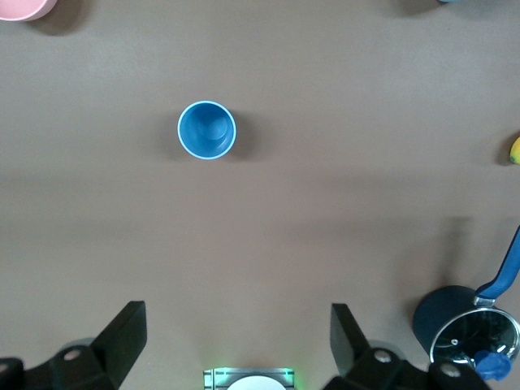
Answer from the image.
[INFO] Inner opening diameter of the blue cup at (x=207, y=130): 7.2 cm
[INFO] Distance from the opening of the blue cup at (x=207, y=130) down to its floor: 10.4 cm
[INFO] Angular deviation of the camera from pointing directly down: 17°
